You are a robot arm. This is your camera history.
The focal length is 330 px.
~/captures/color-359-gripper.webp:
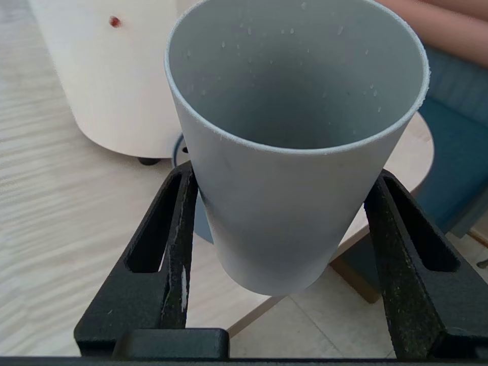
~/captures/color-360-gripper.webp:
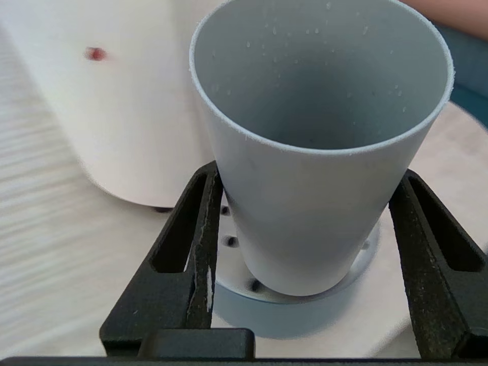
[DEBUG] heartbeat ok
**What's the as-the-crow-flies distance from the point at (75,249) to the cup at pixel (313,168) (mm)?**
260 mm.

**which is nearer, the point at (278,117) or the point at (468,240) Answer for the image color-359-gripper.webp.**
The point at (278,117).

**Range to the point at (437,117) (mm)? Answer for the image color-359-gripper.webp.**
1026 mm.

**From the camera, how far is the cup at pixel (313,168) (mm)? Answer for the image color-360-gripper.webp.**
76 mm.

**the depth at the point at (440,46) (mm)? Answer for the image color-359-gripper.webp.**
1012 mm.

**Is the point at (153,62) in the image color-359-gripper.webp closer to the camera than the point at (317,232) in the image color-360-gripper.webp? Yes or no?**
No.

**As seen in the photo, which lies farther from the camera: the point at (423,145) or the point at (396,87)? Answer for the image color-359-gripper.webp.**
The point at (423,145).

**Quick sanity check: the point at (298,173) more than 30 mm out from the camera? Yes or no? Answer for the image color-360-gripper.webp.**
Yes.

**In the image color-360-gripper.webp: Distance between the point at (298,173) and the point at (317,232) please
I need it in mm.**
32 mm.

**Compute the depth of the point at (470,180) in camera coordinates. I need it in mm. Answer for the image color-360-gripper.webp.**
305 mm.

